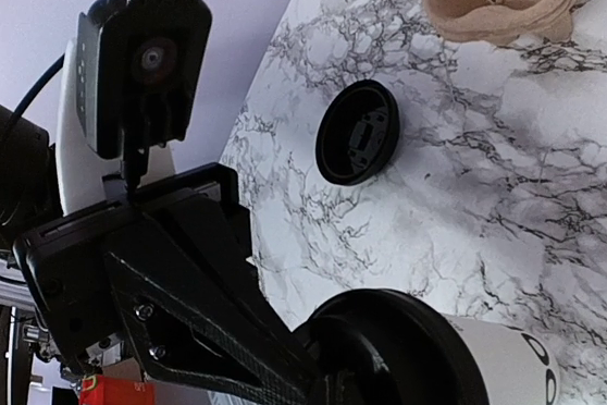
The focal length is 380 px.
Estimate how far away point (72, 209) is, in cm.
11.8
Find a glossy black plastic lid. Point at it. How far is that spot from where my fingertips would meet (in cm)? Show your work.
Where the fingertips would meet: pixel (335, 393), depth: about 9.4 cm
Glossy black plastic lid: pixel (359, 126), depth: about 31.9 cm
Ahead = object depth - fingertip depth = 31.9 - 9.4 = 22.5 cm
Right of the fingertips: about 2.4 cm
Down from the fingertips: about -11.7 cm
Straight-line distance = sqrt(ahead^2 + right^2 + down^2) = sqrt(22.5^2 + 2.4^2 + (-11.7)^2) = 25.5 cm
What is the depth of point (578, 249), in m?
0.157
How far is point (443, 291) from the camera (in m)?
0.219
